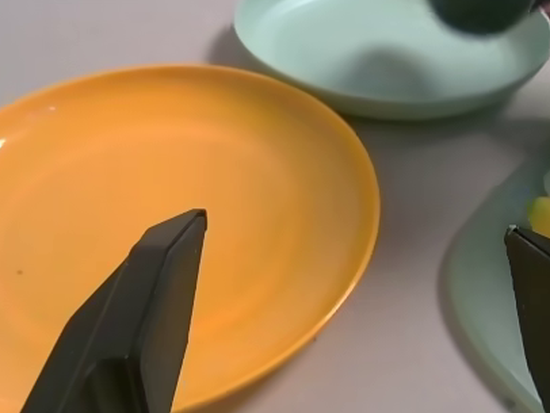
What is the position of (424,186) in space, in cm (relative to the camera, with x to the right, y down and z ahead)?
(7.3, -1.0, 25.7)

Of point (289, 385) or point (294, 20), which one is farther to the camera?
point (294, 20)

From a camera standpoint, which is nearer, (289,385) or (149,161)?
(289,385)

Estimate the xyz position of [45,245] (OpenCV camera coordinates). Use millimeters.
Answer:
(-101, 17, 242)

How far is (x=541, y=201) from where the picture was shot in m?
0.21

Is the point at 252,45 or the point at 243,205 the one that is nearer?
the point at 243,205

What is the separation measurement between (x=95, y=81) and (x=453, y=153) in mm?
196

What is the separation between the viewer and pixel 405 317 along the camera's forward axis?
20.6 centimetres

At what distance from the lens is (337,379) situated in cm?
19.0

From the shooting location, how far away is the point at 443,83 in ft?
1.02

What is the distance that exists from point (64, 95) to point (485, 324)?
23.9 cm

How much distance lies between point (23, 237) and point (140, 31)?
0.626 ft

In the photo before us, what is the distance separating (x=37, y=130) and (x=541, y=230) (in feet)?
0.81

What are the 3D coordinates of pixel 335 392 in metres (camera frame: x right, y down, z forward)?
(0.021, 0.065, 0.187)

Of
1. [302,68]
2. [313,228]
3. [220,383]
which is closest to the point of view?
[220,383]

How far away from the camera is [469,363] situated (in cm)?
19.0

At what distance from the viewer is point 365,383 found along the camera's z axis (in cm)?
18.8

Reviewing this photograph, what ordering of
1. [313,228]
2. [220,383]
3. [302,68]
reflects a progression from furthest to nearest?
[302,68] → [313,228] → [220,383]

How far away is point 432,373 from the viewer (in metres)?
0.19

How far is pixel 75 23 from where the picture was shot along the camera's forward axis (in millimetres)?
392

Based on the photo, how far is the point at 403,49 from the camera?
34.0 cm

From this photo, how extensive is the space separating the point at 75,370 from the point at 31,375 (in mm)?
134
